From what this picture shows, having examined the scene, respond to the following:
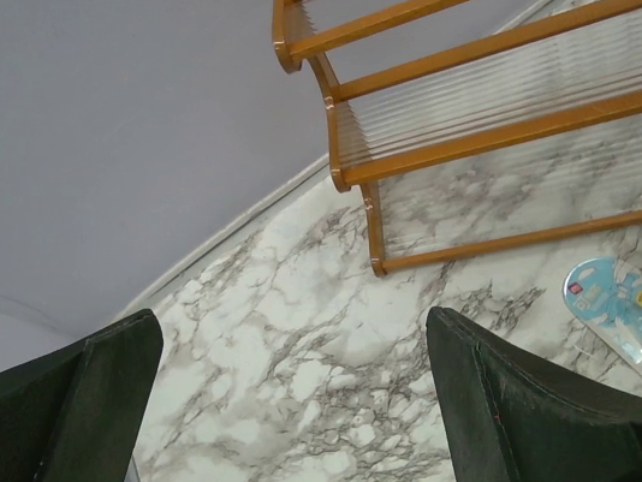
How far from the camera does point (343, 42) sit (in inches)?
15.69

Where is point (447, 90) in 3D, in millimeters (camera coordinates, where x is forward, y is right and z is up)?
(677, 180, 213)

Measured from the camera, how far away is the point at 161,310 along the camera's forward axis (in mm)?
721

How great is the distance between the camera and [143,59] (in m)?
0.526

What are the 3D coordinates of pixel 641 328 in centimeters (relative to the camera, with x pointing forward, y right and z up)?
(45.4, 31.2, -8.5)

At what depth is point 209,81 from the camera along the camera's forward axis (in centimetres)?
58.0

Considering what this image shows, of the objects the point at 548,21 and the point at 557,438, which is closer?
the point at 557,438

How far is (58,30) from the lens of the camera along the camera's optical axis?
0.469 metres

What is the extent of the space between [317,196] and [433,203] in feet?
0.572

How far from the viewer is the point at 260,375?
60.5 cm

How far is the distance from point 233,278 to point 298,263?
4.17 inches

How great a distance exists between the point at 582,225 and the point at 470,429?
0.485 m

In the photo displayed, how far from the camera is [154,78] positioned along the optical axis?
1.792ft

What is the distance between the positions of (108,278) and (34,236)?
0.135 metres

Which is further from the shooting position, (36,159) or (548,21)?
(36,159)

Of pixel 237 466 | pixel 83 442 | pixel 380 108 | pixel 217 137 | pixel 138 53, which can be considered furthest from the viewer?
pixel 380 108

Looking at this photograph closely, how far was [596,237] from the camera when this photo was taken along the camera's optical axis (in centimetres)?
52.7

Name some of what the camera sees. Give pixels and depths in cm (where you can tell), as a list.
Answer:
- blue packet (636, 327): 45.9 cm
- worktop (289, 363): 59.8 cm
- wooden shelf (492, 123)
